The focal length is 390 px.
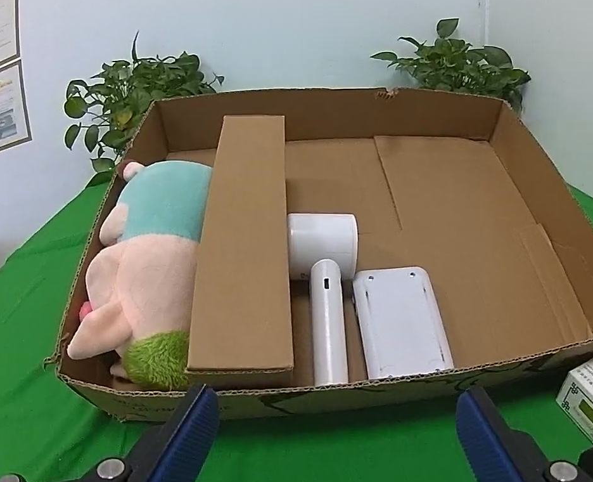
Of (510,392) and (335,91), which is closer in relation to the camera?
(510,392)

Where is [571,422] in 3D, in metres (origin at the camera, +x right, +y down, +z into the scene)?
(0.218, 0.140, 0.228)

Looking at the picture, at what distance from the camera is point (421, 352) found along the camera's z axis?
0.884 feet

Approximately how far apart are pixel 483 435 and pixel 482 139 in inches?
20.14

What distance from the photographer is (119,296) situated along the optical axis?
0.251 metres

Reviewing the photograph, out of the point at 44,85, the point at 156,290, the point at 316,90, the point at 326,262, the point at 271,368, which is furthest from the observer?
the point at 44,85

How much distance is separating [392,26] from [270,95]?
0.938 metres

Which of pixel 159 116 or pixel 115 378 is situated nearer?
pixel 115 378

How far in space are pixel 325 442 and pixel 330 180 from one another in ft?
0.976

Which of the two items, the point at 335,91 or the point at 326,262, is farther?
the point at 335,91

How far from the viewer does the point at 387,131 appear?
1.629 ft

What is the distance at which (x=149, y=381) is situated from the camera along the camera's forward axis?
241mm

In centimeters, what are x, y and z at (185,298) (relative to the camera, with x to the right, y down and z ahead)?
(-7.6, 3.8, 25.7)

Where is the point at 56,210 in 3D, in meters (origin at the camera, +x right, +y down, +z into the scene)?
(-0.980, -0.149, 1.366)

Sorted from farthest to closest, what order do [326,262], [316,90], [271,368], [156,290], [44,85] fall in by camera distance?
[44,85]
[316,90]
[326,262]
[156,290]
[271,368]

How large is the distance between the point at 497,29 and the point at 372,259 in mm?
1149

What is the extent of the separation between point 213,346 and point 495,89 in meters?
1.087

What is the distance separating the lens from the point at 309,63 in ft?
3.940

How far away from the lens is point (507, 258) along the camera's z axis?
1.182 feet

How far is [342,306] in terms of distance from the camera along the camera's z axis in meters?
0.298

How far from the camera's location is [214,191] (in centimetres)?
31.4

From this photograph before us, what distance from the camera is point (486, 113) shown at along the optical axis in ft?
1.554

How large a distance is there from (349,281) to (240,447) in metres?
0.163
